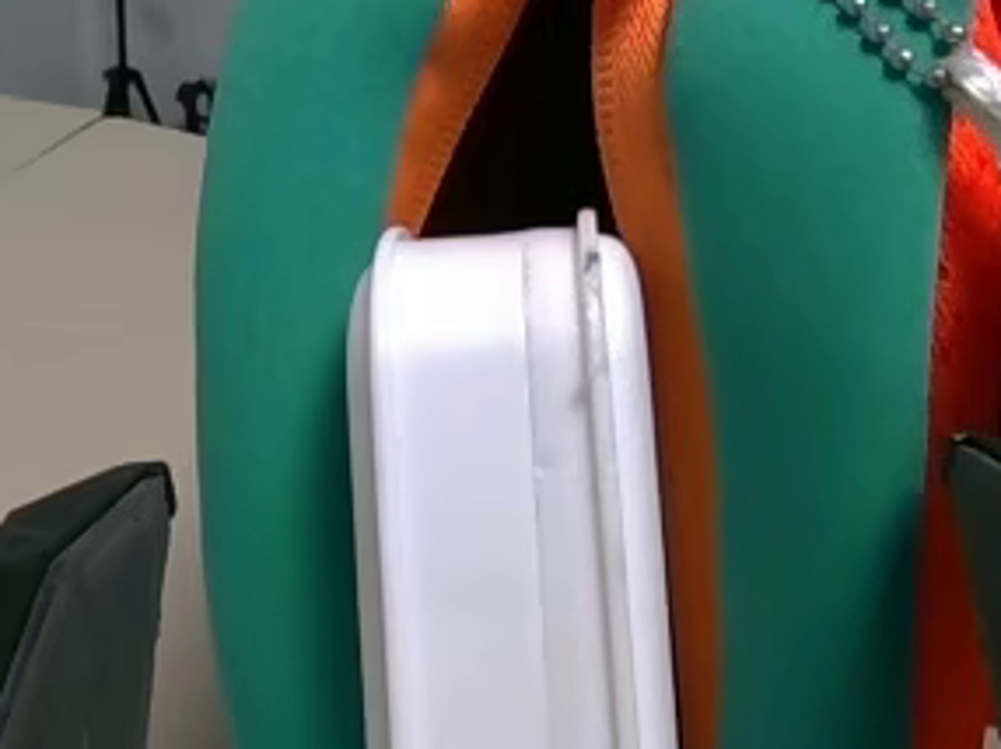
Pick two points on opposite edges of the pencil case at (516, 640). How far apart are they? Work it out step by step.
Actual size ≈ 2.8 cm
Edge pixels: (362, 651), (665, 630)
Size in the image = √((665 - 362)² + (651 - 630)²) = 304 px
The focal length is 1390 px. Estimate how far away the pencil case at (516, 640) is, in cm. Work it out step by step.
Distance = focal length · actual size / size in the image = 1390 · 2.8 / 304 = 12.8 cm
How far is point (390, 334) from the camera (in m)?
0.127
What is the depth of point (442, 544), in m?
0.128
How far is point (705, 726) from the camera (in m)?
0.141
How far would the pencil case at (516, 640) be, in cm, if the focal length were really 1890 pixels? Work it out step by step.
Distance = focal length · actual size / size in the image = 1890 · 2.8 / 304 = 17.4 cm
